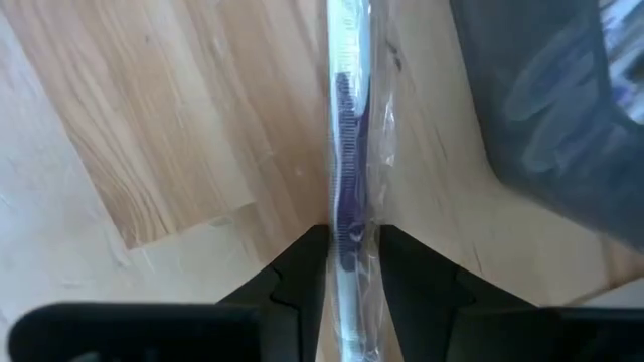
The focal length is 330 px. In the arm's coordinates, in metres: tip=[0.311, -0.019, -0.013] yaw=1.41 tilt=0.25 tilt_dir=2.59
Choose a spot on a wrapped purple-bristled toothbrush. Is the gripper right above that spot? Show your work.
Wrapped purple-bristled toothbrush: at (346, 172)
Spot straight below the gripper: (353, 237)
Error right in the image ≈ -0.003 m
Error up in the image ≈ 0.022 m
Image right, in the arm's axes = (cos(yaw), sin(yaw)) = (cos(1.41), sin(1.41)) = (0.160, 0.987)
Image up, in the arm's axes = (-sin(yaw), cos(yaw)) = (-0.987, 0.160)
Move = error right · image right + error up · image up = -0.003 · (0.160, 0.987) + 0.022 · (-0.987, 0.160) = (-0.022, 0.001) m
Goal = tip + move = (0.311, -0.019) + (-0.022, 0.001) = (0.289, -0.018) m
Distance to move = √((-0.022)² + 0.001²) = 0.022 m
Lined up (within 0.02 m)? 0.022 ≥ 0.02, so no
